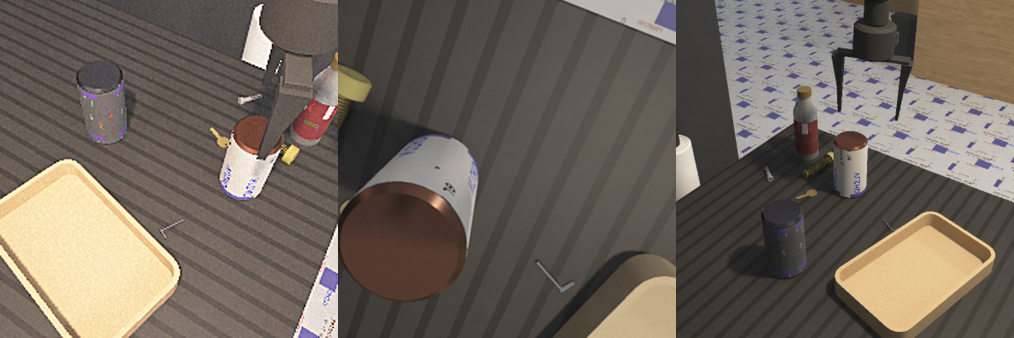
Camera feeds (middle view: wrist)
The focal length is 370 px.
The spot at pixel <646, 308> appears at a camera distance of 0.328 m.
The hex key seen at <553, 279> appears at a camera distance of 0.318 m.
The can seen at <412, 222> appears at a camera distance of 0.170 m.
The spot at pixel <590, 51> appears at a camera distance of 0.268 m.
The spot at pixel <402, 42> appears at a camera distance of 0.261 m.
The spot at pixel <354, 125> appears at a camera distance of 0.277 m.
